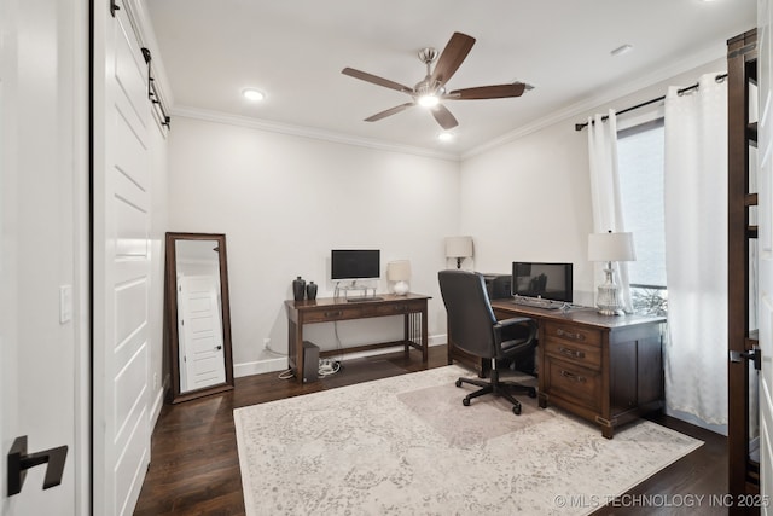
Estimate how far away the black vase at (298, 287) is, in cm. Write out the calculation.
Edges: (299, 276), (300, 301)
Actual size ≈ 28.1 cm
Apparent size = sqrt((300 - 299)^2 + (301 - 276)^2) = 25 px
Focal length ≈ 340 px
Distance = focal length * actual size / apparent size = 340 * 28.1 / 25 = 382.2 cm
